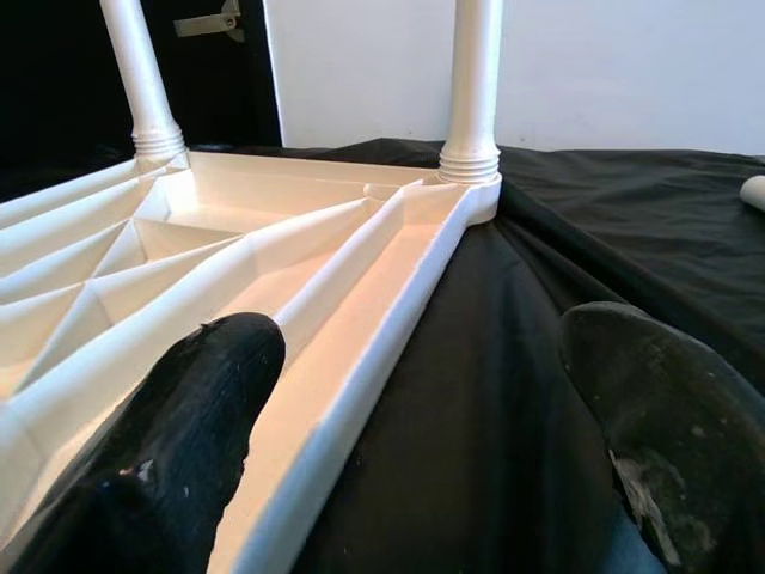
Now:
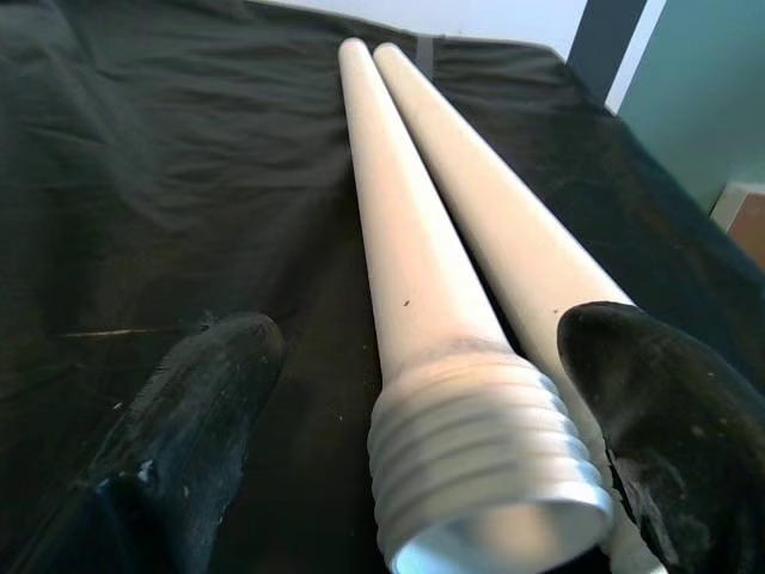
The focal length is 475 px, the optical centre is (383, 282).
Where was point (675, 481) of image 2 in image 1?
on the gripper
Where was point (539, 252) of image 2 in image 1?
out of view
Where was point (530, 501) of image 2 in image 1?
out of view
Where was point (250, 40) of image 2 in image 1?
[644, 192]
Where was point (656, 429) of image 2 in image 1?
on the gripper
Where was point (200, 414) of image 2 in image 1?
on the gripper
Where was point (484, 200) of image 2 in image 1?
out of view
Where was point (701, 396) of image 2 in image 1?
on the gripper
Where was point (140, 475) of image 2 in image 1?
on the gripper
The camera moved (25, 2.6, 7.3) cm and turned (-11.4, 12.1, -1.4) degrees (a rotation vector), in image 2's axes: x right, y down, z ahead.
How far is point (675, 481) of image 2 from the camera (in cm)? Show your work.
Same point in image 1: it moves with the camera, so can't triangulate
Depth ≈ 6.7 cm
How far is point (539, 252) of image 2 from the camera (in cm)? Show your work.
Same point in image 1: out of view, so can't triangulate
Depth ≈ 15.4 cm
